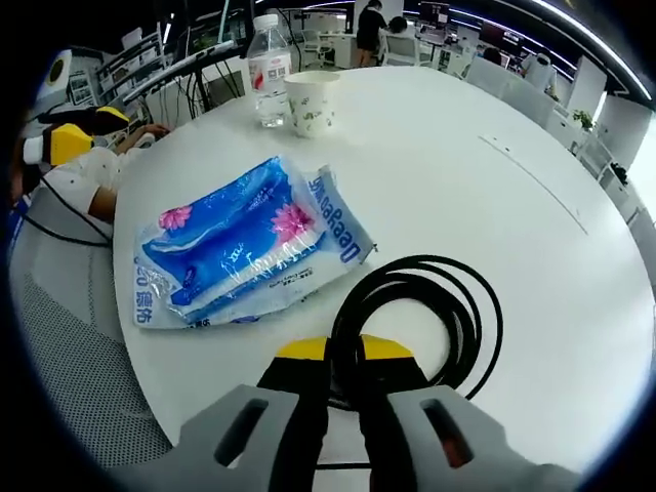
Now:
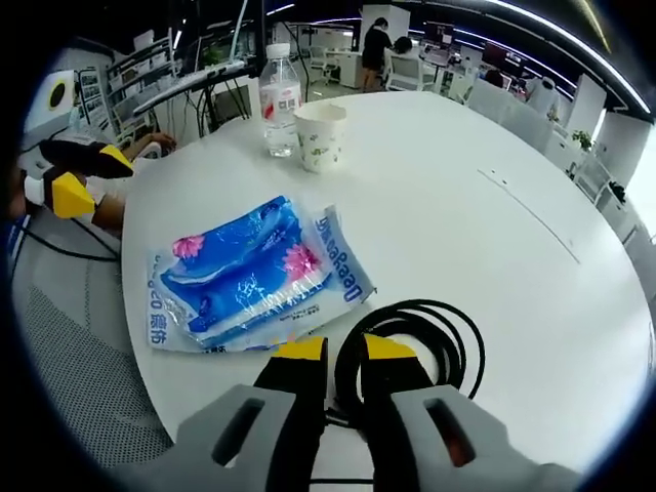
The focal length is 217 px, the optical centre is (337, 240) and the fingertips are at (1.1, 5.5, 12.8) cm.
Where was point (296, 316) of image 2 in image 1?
[287, 281]
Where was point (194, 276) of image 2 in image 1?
[177, 243]
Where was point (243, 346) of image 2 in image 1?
[229, 318]
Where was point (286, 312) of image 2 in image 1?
[276, 277]
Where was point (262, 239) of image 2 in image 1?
[249, 198]
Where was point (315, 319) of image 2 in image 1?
[308, 283]
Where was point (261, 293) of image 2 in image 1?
[249, 258]
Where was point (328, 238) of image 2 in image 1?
[322, 197]
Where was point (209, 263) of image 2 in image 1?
[194, 230]
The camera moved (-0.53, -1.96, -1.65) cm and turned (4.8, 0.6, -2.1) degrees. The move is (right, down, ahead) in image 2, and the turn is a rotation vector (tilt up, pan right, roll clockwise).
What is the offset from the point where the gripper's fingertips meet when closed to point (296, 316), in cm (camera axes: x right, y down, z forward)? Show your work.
Same point in image 1: (287, 281)
Lens distortion: too large to triangulate
Depth ≈ 15.7 cm
Right of the camera ≈ -3.1 cm
Down from the camera ≈ 5.8 cm
Offset = (right, down, depth) - fingertips = (-3.1, 5.8, 15.7) - (1.1, 5.5, 12.8) = (-4.2, 0.3, 2.9) cm
Would closing now pinch that exact spot? no
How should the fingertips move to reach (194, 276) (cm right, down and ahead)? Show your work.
Same point in image 1: (177, 243)
Lens distortion: too large to triangulate
Depth ≈ 14.0 cm
Right of the camera ≈ -11.1 cm
Down from the camera ≈ 2.8 cm
Offset = (right, down, depth) - fingertips = (-11.1, 2.8, 14.0) - (1.1, 5.5, 12.8) = (-12.2, -2.7, 1.2) cm
Would closing now pinch that exact spot? no
